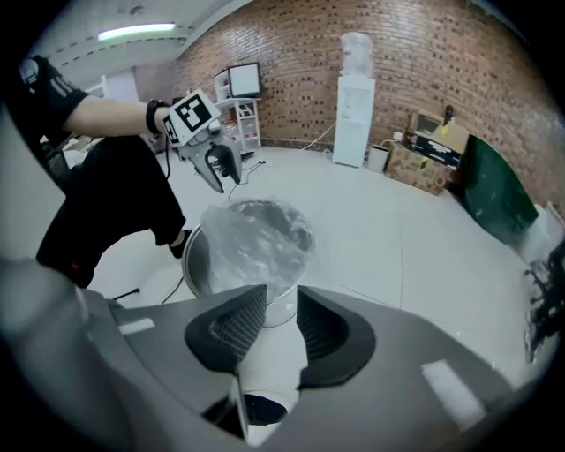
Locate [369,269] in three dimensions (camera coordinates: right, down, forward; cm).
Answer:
(34.5, 19.2, 45.6)

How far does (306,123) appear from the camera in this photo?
1492 mm

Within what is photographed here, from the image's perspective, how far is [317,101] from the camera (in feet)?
4.096

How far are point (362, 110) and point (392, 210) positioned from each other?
2.854ft

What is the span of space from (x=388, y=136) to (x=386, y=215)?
1142 millimetres

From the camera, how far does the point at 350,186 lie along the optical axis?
91.7cm

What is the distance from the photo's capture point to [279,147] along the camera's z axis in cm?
186.1

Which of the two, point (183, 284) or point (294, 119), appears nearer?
point (183, 284)

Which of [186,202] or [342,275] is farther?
[186,202]

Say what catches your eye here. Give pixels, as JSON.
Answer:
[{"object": "bag", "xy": [251, 240]}]

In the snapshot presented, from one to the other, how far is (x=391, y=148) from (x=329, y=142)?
0.762 m

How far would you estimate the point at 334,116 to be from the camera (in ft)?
4.198

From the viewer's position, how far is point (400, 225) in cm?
60.4

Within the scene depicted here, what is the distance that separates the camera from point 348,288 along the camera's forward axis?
41.6 centimetres

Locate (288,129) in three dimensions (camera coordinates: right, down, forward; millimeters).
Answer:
(85, -1306, 1669)

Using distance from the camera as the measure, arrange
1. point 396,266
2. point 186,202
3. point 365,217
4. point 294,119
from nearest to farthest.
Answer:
point 396,266 < point 365,217 < point 186,202 < point 294,119

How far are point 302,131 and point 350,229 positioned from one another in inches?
62.78

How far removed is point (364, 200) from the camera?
2.571ft
